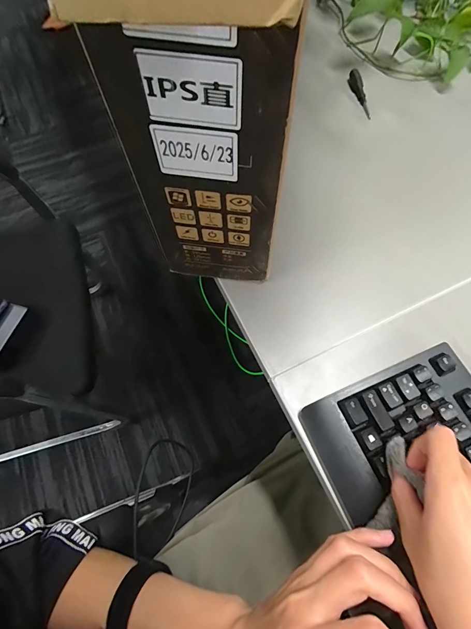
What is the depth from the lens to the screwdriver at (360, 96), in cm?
52.2
